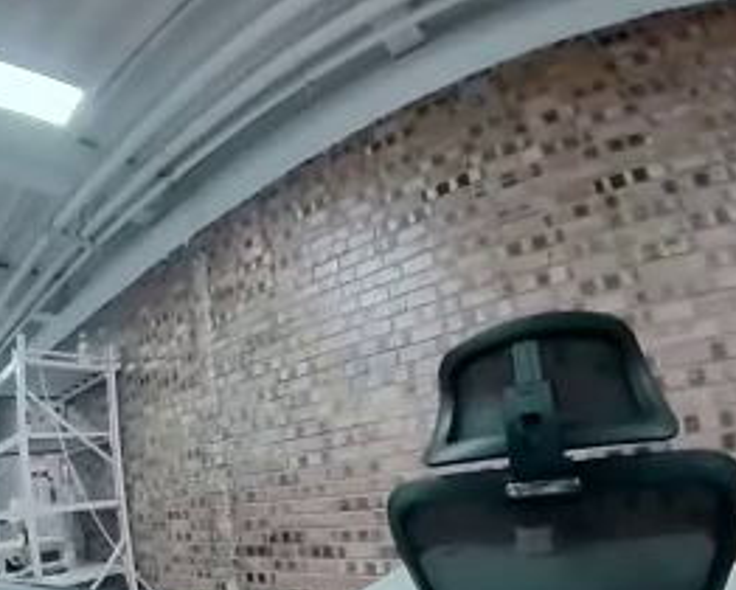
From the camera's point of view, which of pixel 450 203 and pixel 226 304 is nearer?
pixel 450 203

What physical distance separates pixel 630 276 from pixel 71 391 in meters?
3.094

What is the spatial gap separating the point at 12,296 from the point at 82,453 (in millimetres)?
1308

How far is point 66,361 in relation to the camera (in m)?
2.093

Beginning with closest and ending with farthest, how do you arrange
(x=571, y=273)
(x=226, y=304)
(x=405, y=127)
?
(x=571, y=273)
(x=405, y=127)
(x=226, y=304)

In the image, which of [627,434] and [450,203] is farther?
[450,203]

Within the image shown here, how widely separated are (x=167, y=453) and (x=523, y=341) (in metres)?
1.955

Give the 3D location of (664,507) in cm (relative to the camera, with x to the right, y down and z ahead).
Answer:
(37.3, 22.6, 42.9)

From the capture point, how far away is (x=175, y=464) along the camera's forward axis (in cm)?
185.0

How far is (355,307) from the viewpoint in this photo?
1578 millimetres

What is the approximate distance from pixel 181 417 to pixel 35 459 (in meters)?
0.951

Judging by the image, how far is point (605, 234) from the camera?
1.244 meters

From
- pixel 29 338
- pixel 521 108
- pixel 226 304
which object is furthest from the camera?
pixel 29 338

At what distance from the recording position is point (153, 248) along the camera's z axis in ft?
7.673

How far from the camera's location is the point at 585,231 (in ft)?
4.182

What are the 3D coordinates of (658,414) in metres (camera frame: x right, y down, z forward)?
(0.366, 0.122, 0.475)

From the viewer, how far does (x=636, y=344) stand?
1.717 feet

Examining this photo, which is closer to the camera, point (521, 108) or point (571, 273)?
point (571, 273)

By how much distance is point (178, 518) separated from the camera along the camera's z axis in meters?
1.756

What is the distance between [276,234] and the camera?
6.137ft

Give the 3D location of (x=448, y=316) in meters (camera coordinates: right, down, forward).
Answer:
(0.258, 0.062, 1.400)

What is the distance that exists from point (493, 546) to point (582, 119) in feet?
4.444

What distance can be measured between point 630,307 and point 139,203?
7.045ft
